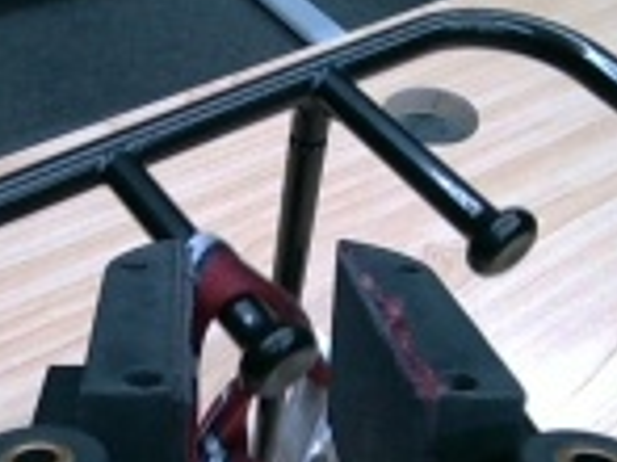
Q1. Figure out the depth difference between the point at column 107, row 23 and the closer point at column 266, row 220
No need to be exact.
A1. The point at column 107, row 23 sits 126 cm further back.

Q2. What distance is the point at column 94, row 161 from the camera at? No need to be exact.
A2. Approximately 15 cm.

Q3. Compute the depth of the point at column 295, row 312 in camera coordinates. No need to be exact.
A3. The camera is 11 cm from the point at column 295, row 312.

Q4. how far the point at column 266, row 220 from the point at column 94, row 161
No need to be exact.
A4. Straight line: 27 cm.

